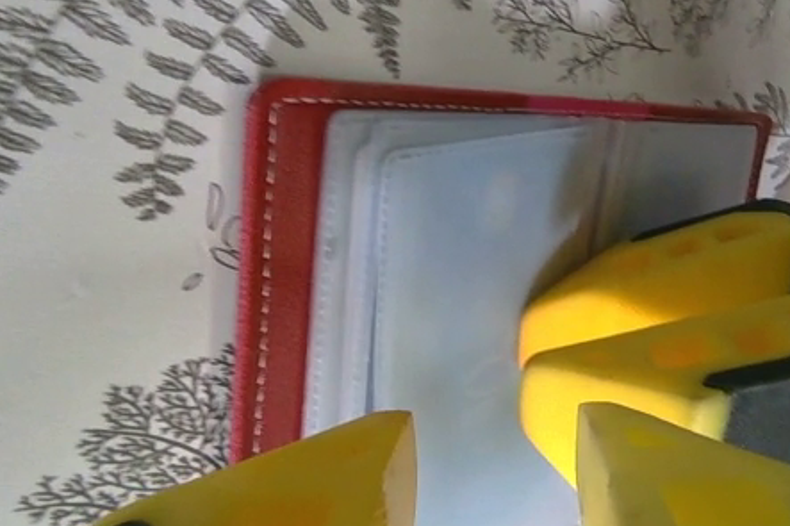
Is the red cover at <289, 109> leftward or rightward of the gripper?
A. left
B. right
A
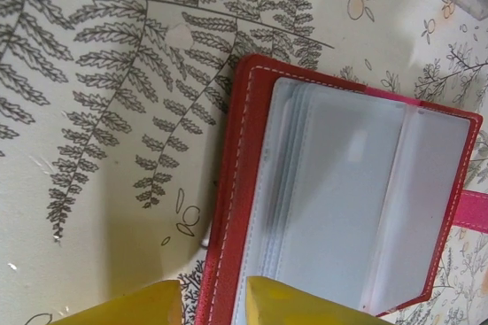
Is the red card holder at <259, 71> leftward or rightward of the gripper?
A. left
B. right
B
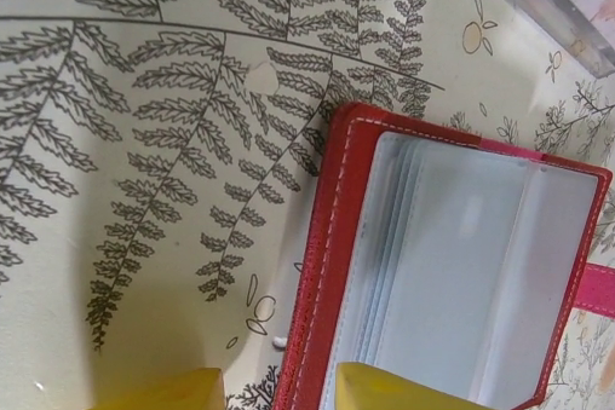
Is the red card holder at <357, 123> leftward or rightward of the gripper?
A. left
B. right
B
